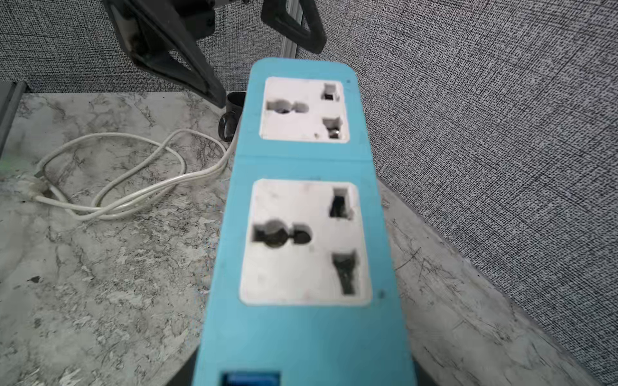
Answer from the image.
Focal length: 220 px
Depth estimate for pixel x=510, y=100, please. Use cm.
36.4
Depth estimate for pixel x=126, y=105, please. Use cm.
58.1
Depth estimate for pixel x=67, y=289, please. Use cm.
27.1
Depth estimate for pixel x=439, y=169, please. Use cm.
47.1
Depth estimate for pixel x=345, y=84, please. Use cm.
10.0
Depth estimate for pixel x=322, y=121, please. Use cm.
8.8
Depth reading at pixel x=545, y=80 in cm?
32.9
